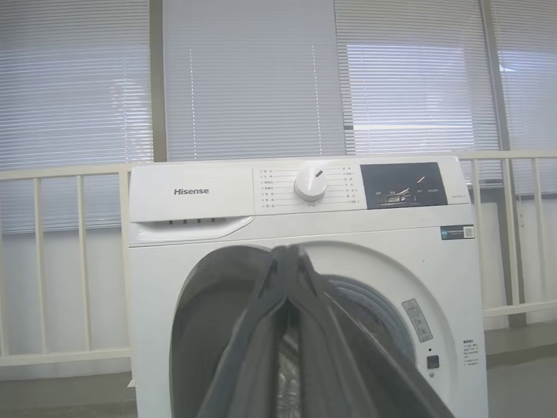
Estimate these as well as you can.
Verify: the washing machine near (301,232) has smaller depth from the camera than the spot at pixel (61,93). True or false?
true
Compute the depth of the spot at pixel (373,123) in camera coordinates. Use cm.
~125.7 cm
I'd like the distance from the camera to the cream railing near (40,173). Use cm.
~109.6 cm
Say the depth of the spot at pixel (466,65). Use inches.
~50.4 in
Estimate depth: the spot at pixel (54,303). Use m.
~1.154 m
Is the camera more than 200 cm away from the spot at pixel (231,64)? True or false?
false
